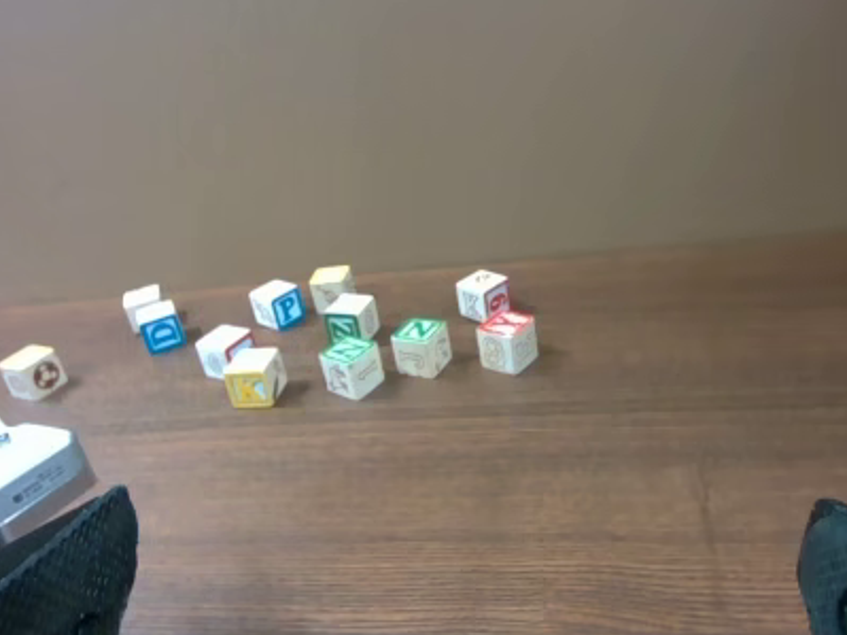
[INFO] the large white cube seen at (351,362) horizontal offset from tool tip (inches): 3.2 left
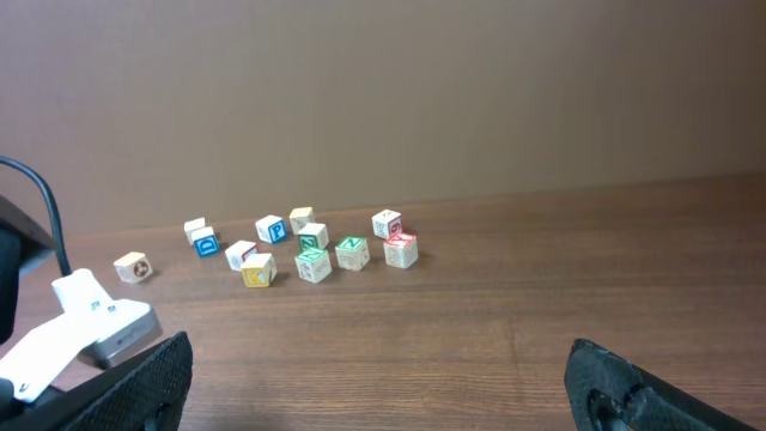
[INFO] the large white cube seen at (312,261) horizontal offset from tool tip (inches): 3.2 left
